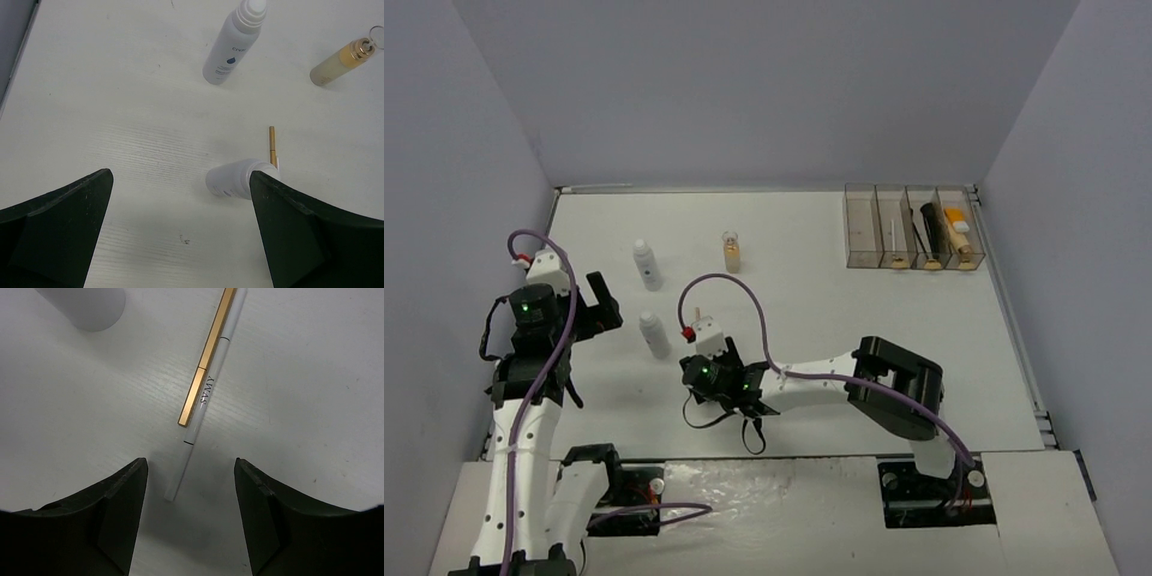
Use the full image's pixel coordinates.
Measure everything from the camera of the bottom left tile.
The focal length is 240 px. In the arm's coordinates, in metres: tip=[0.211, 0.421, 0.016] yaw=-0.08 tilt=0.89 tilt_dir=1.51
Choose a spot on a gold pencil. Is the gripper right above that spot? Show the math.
Gold pencil: pixel (210, 354)
Where the gripper would land: (190, 462)
Error right in the picture ≈ 0.014 m
Error up in the picture ≈ 0.071 m
Picture right, in the arm's axes = (cos(yaw), sin(yaw)) = (cos(-0.08), sin(-0.08)) = (0.997, -0.080)
Picture up, in the arm's axes = (-sin(yaw), cos(yaw)) = (0.080, 0.997)
Move = error right × picture right + error up × picture up = 0.014 × (0.997, -0.080) + 0.071 × (0.080, 0.997) = (0.020, 0.070) m
Target = tip + move = (0.211, 0.421) + (0.020, 0.070) = (0.231, 0.491) m
Length of the move = √(0.020² + 0.070²) = 0.073 m
Lined up (within 0.02 m)? 0.073 ≥ 0.02, so no
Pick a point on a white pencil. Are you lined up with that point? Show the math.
White pencil: pixel (205, 396)
Where the gripper would land: (190, 462)
Error right in the picture ≈ 0.011 m
Error up in the picture ≈ 0.044 m
Picture right, in the arm's axes = (cos(yaw), sin(yaw)) = (cos(-0.08), sin(-0.08)) = (0.997, -0.080)
Picture up, in the arm's axes = (-sin(yaw), cos(yaw)) = (0.080, 0.997)
Move = error right × picture right + error up × picture up = 0.011 × (0.997, -0.080) + 0.044 × (0.080, 0.997) = (0.014, 0.043) m
Target = tip + move = (0.211, 0.421) + (0.014, 0.043) = (0.225, 0.464) m
Length of the move = √(0.014² + 0.043²) = 0.045 m
Lined up (within 0.02 m)? 0.045 ≥ 0.02, so no
